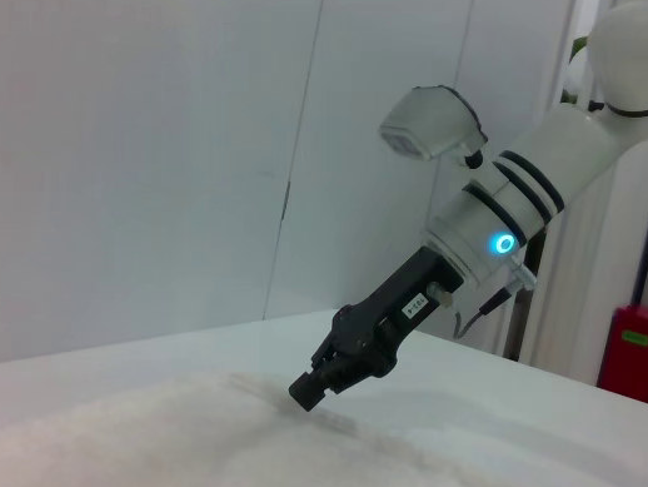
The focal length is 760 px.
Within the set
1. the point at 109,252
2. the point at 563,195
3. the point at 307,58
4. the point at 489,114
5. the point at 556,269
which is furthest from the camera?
the point at 556,269

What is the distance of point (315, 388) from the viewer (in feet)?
1.690

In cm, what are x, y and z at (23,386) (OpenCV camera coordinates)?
(-20.8, 9.9, 52.6)

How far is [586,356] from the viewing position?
263.8cm

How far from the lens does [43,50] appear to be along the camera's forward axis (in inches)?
21.56

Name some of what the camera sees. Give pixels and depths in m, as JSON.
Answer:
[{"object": "towel", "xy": [160, 458], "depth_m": 0.445}, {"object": "red box", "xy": [638, 346], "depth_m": 2.872}]

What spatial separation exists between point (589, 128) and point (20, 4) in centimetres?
39.6

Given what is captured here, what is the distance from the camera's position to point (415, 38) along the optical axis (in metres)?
1.025

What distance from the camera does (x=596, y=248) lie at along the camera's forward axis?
96.39 inches

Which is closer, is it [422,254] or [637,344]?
[422,254]

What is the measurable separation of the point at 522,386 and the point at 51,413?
1.538 ft

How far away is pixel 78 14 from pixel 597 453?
1.702 ft

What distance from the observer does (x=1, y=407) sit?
19.07 inches

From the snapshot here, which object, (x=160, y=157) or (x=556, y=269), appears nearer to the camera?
(x=160, y=157)

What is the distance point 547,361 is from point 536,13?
4.744ft

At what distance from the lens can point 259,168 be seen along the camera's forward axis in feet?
2.596

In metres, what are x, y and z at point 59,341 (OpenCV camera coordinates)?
(-0.214, 0.079, 0.616)

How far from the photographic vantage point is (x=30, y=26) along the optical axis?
535mm
